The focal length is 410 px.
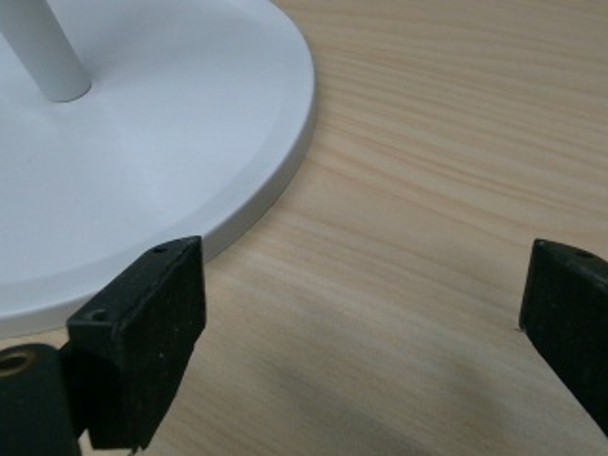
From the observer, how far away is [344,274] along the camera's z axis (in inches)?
5.28

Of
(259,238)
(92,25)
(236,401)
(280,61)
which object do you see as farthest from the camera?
(92,25)

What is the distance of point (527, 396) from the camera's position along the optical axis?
0.111m

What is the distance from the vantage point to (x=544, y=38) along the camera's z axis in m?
0.204

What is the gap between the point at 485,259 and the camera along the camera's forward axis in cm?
13.5

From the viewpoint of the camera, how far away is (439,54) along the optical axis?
7.90 inches

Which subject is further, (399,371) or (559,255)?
(399,371)

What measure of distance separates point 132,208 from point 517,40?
19.9 cm

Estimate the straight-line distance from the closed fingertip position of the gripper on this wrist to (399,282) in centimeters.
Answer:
2.8

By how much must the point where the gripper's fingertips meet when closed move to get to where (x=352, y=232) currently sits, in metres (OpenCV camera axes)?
(0.003, -0.005, 0.031)

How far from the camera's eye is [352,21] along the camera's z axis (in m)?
0.220

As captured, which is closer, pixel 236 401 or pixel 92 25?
pixel 236 401

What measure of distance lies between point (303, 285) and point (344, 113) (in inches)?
3.33

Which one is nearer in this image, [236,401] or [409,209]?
[236,401]

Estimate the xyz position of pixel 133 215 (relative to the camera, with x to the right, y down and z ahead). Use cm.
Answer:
(-5.5, -0.4, 13.5)

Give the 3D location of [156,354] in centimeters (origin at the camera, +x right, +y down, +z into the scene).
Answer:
(-2.5, 2.1, 7.1)

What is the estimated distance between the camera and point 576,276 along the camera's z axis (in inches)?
2.87

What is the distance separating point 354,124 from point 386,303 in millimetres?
82

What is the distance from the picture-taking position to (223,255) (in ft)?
0.458

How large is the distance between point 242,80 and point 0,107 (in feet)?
0.317

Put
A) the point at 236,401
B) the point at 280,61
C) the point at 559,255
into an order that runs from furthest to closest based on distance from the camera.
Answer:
1. the point at 280,61
2. the point at 236,401
3. the point at 559,255

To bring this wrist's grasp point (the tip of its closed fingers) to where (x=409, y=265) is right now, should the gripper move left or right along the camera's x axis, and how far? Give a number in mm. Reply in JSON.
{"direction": "right", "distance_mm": 21}

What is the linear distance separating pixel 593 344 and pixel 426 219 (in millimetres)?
80

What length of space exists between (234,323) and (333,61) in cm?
13.7

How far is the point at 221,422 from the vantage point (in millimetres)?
111

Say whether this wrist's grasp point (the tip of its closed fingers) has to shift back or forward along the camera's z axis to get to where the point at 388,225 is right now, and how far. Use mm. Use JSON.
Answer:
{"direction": "forward", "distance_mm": 33}

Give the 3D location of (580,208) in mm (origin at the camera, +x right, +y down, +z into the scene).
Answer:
(101, -7, 146)
